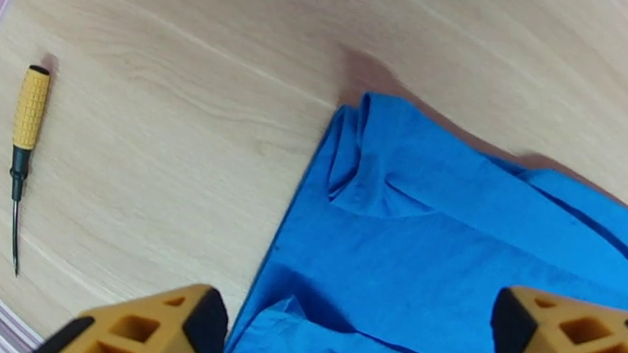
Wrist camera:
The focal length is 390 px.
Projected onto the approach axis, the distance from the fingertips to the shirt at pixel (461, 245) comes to 0.121 meters.
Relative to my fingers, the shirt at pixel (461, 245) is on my right.
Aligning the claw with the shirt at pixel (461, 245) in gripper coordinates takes 0.070 meters to the right and 0.105 meters down.
